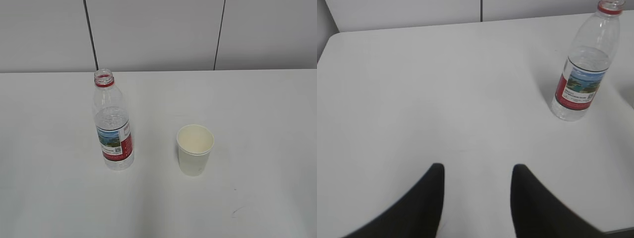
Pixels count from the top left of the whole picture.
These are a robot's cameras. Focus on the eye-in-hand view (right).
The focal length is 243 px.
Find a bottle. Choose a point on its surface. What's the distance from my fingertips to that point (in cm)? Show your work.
Where the fingertips would meet: pixel (481, 182), depth ≈ 12.0 cm
Bottle: pixel (584, 64), depth ≈ 35.8 cm
Forward = object depth - fingertip depth = 35.8 - 12.0 = 23.8 cm
Right of the fingertips ≈ 15.7 cm
Down from the fingertips ≈ -10.3 cm
Straight-line distance = √(forward² + right² + down²) = √(23.8² + 15.7² + (-10.3)²) = 30.3 cm
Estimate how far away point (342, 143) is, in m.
0.42
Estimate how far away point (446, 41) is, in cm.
62.8
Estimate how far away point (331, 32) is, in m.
0.68
